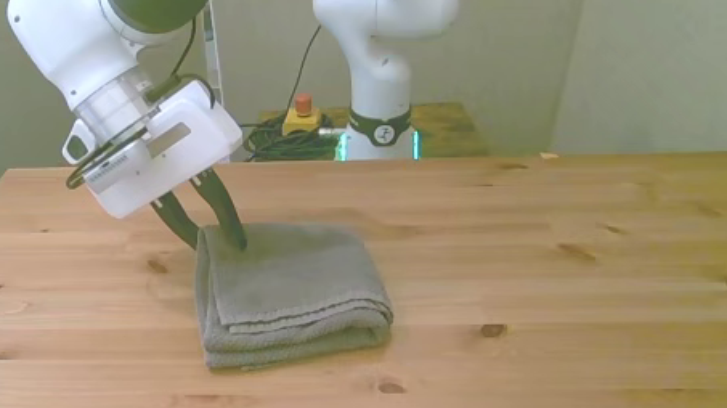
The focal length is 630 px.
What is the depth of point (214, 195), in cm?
67.5
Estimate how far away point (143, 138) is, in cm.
66.4
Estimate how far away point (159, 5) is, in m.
0.57
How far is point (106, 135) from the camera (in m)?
0.64
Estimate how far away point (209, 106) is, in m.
0.63
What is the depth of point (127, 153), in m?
0.68
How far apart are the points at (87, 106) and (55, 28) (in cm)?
8.0
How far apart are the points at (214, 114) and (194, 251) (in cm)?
17.5
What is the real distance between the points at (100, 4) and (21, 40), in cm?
8.6
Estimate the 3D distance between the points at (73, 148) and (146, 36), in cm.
15.0
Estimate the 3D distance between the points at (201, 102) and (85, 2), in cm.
15.2
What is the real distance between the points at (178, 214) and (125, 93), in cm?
15.5
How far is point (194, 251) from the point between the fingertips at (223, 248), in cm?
3.4
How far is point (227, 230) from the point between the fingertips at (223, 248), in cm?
3.7
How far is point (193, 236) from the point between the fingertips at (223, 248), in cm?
3.8
